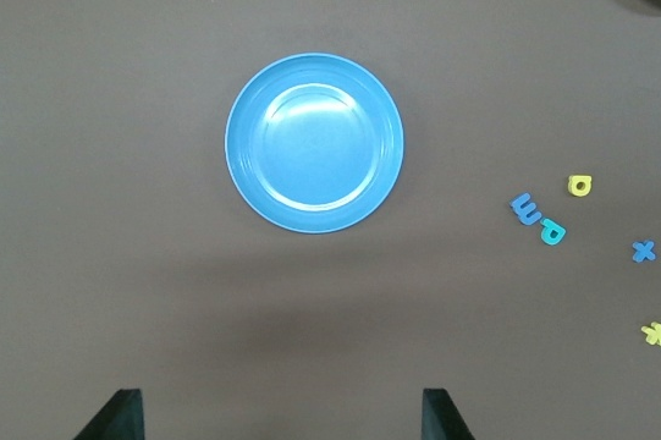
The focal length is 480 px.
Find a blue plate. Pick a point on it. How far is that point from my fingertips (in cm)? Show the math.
Where the fingertips would meet: pixel (284, 399), depth ≈ 16.4 cm
Blue plate: pixel (314, 128), depth ≈ 53.7 cm
Forward = object depth − fingertip depth = 53.7 − 16.4 = 37.3 cm
Right of the fingertips ≈ 1.1 cm
Down from the fingertips ≈ -16.6 cm
Straight-line distance = √(forward² + right² + down²) = √(37.3² + 1.1² + (-16.6)²) = 40.8 cm
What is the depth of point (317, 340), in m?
0.587
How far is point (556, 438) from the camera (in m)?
0.619
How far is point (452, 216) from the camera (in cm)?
56.8
